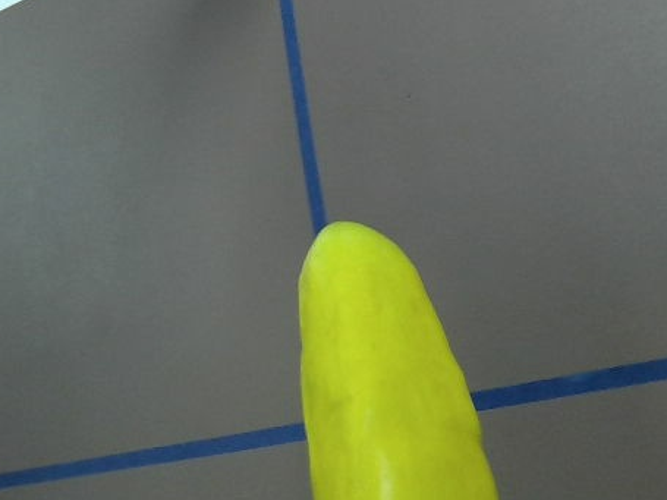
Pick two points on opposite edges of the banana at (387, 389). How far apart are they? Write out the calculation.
Actual span ≈ 4.1 cm
Edge pixels: (303, 402), (464, 379)
Span in pixels = √((464 - 303)² + (402 - 379)²) = 163 px
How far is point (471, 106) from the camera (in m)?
0.405
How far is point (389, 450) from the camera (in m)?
0.145
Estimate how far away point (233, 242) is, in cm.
44.8
